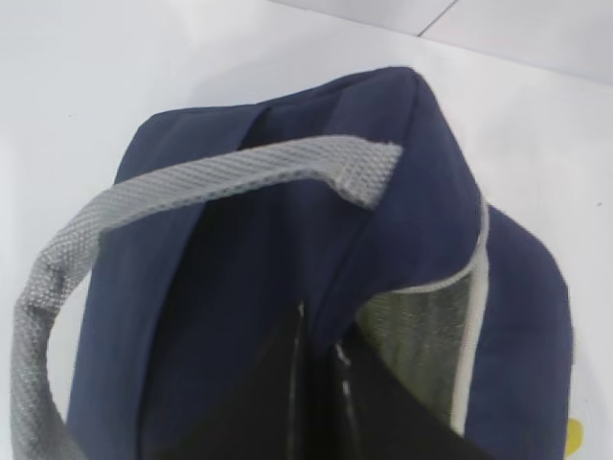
What's the depth to the spot at pixel (x=72, y=153)? (Unit: centimetres) Just the number.
30.0
Depth check: which is nearer the camera, the spot at pixel (x=258, y=63) or the spot at pixel (x=547, y=92)?
spot at pixel (x=258, y=63)
what depth is the spot at pixel (x=71, y=74) at
(Unit: centimetres) Just the number.
31.4
The spot at pixel (x=258, y=63) from the spot at pixel (x=71, y=74), distance? (Unit: centimetres) Just the number.
14.0
How far is the spot at pixel (x=517, y=41) from me, looking through this camera? (Unit: centimetres) Just the number.
51.4
Give the 3D distance separating the spot at pixel (x=72, y=153) and the spot at pixel (x=547, y=92). (Unit: centimetres) Just the number.
51.8
depth from camera for the spot at pixel (x=152, y=79)
(Unit: centimetres) Just the number.
33.9
